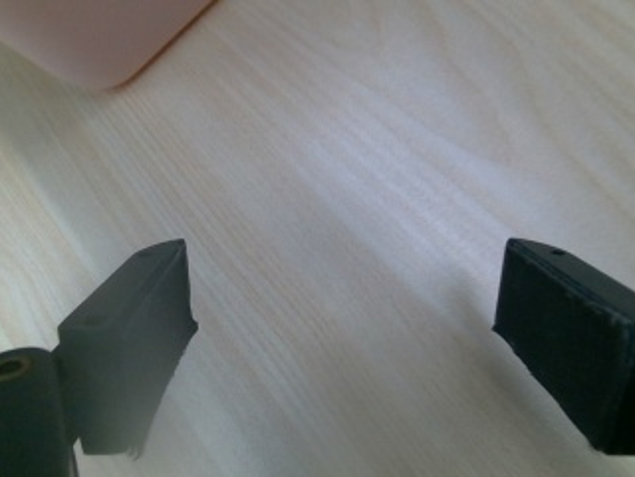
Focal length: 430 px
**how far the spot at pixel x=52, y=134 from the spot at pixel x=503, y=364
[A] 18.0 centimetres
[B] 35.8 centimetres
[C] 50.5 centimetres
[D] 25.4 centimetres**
A

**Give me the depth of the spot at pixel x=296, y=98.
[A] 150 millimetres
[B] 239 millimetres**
A

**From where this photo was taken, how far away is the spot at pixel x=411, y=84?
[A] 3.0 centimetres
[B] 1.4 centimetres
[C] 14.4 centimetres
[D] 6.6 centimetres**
C

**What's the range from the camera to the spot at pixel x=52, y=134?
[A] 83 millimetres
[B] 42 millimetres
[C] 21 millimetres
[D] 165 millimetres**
D

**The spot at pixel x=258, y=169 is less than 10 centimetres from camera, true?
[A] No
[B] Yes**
A

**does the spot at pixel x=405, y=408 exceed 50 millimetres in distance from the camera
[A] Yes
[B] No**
A

